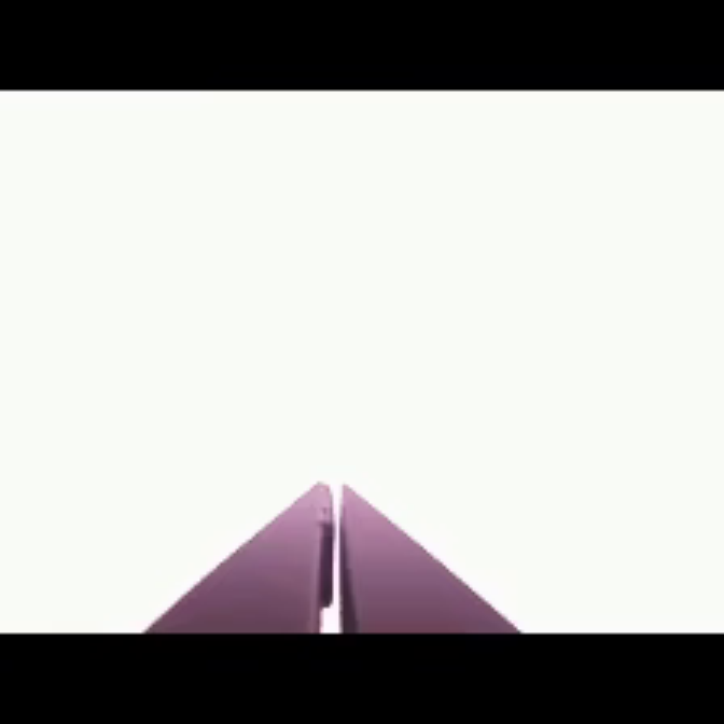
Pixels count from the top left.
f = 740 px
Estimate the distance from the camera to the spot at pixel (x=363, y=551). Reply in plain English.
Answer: Around 12.6 centimeters.
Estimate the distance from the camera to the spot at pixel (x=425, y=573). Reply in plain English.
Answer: Around 11.7 centimeters.
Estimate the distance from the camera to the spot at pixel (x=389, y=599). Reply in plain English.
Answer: Around 10.8 centimeters.
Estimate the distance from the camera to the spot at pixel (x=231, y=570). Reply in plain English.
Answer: Around 11.7 centimeters.
